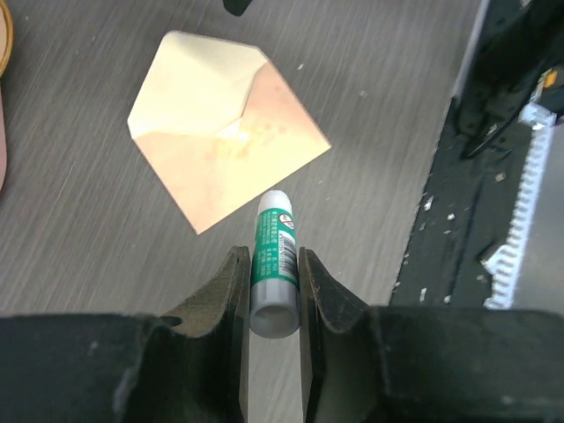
How far away from the viewer does the spot at pixel (285, 96) sit? In cm, please. Roughly is fine.
Answer: I'd estimate 36 centimetres.
Depth estimate for the spot at pixel (495, 187), please. In cm, please. Roughly is fine.
Answer: Looks like 38 centimetres.
Along the viewing direction, how far away is the spot at pixel (402, 365)? In cm, please. Roughly is fine.
Answer: Looks like 4 centimetres.
Tell me the distance between the camera and the spot at pixel (487, 267). In cm, please. Roughly is fine.
Answer: The spot at pixel (487, 267) sits about 36 centimetres away.
what's the real distance the spot at pixel (486, 189) to the spot at pixel (402, 365)
In cm, please. Roughly is fine.
Answer: I'd say 40 centimetres.
